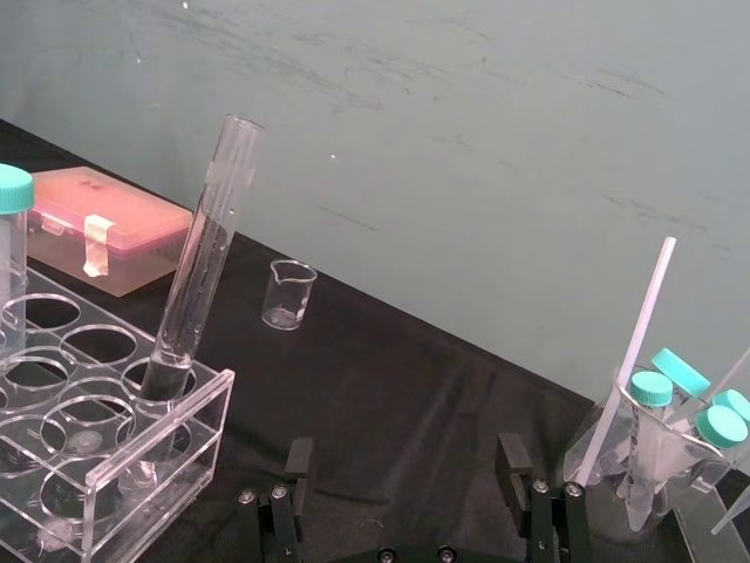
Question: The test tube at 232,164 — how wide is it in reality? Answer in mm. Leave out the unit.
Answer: 17

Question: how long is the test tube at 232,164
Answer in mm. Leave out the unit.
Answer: 130

